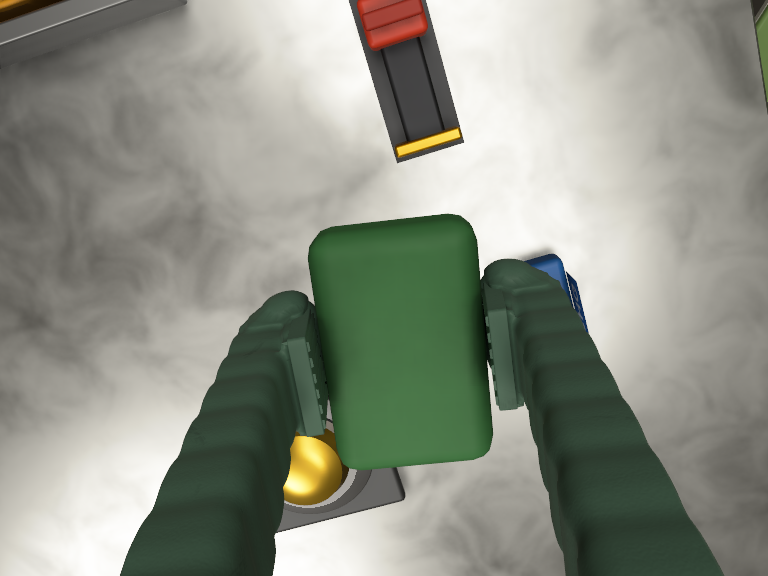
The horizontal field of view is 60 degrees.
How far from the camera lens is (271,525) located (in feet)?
0.474

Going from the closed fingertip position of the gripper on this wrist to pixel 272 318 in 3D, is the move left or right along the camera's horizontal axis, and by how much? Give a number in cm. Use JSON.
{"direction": "left", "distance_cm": 4.3}

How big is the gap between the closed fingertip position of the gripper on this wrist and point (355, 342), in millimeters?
24

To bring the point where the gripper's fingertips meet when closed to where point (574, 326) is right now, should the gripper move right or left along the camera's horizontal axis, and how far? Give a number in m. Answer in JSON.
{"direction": "right", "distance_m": 0.044}

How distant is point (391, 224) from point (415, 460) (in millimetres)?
81

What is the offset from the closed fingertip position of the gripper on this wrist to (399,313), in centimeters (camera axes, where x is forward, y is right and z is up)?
(-2.1, -0.2, 0.9)

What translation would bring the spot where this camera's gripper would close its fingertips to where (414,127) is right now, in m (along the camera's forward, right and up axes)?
(0.199, 0.013, 0.121)

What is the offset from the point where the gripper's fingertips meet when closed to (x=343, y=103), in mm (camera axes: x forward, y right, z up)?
(210, -34, 139)

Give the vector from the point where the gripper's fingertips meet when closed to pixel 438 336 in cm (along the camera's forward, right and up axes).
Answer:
(-1.9, 1.1, 0.1)

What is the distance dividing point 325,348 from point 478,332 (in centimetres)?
5.0

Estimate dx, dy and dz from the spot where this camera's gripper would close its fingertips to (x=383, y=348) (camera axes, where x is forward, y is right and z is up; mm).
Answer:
(-17, -7, -3)

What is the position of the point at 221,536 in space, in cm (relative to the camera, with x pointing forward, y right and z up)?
(11.2, -2.7, -4.2)

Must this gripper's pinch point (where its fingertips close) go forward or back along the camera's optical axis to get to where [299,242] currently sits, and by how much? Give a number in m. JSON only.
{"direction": "forward", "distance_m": 0.236}

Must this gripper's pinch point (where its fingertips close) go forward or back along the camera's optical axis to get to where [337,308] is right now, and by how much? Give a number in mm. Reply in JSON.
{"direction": "back", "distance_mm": 21}

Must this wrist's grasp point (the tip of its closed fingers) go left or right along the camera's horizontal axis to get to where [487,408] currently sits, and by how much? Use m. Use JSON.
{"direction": "right", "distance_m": 0.028}

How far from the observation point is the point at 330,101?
442mm

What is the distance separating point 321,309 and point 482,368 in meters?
0.056

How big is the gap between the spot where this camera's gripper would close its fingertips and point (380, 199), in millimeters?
239

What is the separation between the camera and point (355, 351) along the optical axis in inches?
8.51

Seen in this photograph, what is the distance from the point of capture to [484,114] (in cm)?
44.2
